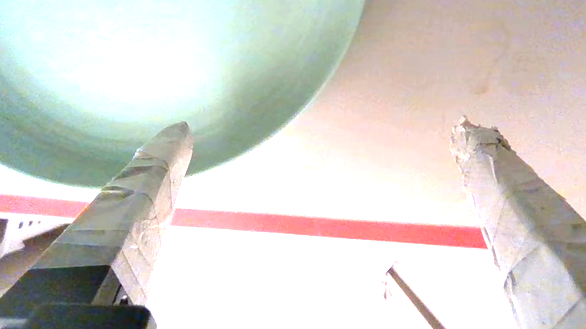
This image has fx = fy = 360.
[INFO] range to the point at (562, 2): 16 cm.
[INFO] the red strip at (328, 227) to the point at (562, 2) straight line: 15 cm.
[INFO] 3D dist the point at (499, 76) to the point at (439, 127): 4 cm.
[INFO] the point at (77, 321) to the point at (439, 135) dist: 15 cm.
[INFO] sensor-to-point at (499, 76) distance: 16 cm.
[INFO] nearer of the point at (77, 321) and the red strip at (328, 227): The point at (77, 321).
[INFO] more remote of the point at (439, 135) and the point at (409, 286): The point at (409, 286).
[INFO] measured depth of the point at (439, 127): 16 cm.
